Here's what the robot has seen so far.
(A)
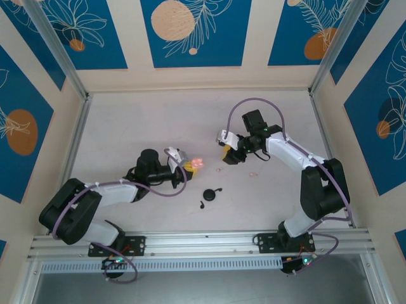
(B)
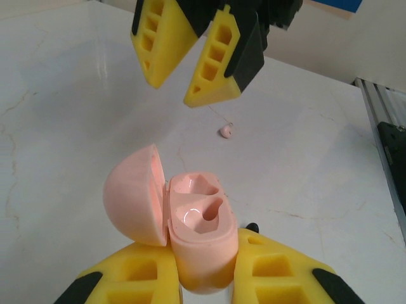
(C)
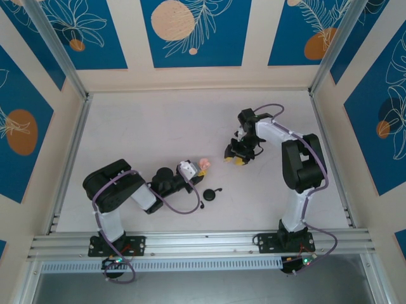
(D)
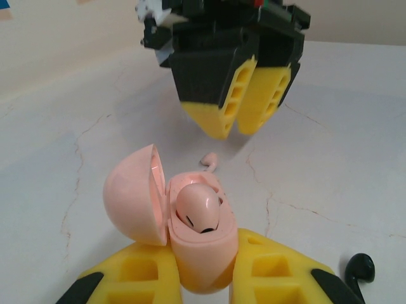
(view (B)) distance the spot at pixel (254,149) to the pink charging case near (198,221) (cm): 26.1
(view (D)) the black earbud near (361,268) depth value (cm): 14.1
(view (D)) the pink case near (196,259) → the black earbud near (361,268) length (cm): 12.5
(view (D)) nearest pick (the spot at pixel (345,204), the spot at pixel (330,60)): spot at pixel (345,204)
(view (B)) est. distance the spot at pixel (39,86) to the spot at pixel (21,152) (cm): 13.1
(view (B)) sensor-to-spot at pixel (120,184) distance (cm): 6.5
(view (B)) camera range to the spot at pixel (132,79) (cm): 40.1
